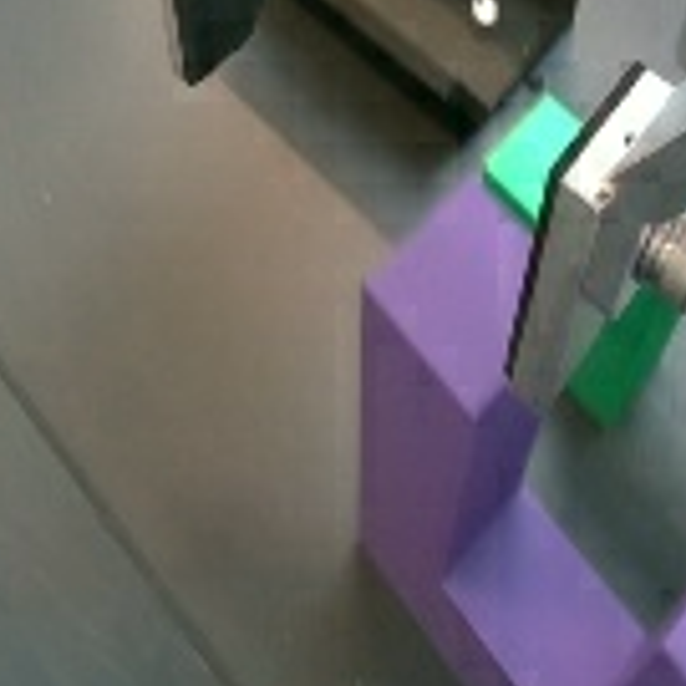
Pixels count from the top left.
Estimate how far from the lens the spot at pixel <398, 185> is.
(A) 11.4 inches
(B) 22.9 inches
(A) 11.4 inches
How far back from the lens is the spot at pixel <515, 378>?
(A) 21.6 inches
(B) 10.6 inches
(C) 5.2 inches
(C) 5.2 inches
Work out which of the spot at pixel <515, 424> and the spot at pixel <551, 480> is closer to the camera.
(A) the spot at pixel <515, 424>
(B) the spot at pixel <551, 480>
(A) the spot at pixel <515, 424>
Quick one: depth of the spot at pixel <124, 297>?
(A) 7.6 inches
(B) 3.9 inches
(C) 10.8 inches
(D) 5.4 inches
(C) 10.8 inches
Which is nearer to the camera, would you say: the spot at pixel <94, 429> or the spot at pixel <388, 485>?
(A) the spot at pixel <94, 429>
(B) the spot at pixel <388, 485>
(B) the spot at pixel <388, 485>
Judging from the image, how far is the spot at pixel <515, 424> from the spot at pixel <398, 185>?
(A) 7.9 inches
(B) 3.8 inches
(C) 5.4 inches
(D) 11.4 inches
(C) 5.4 inches
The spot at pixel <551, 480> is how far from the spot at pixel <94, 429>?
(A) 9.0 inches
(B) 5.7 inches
(B) 5.7 inches
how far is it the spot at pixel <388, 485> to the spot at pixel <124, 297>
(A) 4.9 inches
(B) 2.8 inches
(A) 4.9 inches
